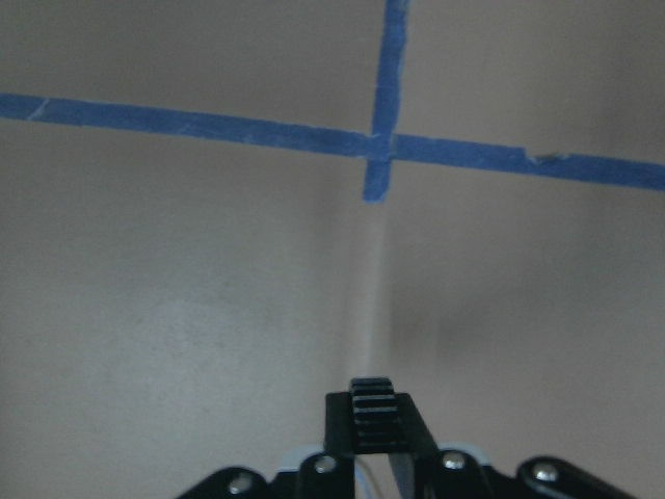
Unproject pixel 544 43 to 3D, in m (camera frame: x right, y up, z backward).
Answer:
(0.078, 0.077, -0.180)

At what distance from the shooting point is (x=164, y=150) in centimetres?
19.5

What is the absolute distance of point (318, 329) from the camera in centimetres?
20.0

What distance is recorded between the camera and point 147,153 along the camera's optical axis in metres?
0.195

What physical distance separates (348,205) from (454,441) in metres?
0.108

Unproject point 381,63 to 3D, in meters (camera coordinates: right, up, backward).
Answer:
(0.018, 0.071, -0.185)

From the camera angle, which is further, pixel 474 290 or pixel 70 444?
pixel 70 444

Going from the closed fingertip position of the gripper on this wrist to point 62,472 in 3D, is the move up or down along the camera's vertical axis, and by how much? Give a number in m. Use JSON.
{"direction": "down", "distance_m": 0.043}

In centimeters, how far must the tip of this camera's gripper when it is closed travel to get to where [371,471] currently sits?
5.9

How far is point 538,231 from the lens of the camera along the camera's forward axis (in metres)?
0.189

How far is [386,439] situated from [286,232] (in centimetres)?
9.3

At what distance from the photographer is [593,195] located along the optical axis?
186 millimetres

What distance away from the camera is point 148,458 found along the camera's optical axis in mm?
214

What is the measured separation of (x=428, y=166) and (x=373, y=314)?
63 mm

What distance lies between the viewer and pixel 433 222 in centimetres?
19.1

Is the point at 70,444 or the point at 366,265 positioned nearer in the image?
the point at 366,265

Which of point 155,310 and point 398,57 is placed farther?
point 155,310

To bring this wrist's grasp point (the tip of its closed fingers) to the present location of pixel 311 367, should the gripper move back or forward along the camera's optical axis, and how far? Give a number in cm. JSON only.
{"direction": "forward", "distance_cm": 4.2}

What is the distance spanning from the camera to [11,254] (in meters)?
0.205

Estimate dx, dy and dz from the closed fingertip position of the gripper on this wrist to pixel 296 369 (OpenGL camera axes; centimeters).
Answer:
(-2.8, 0.7, -4.3)

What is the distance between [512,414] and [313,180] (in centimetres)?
12.6

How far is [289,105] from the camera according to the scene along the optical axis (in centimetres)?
18.9

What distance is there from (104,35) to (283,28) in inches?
2.81

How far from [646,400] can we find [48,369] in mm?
253

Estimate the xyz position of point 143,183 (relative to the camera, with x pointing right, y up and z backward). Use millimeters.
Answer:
(-78, 27, -197)
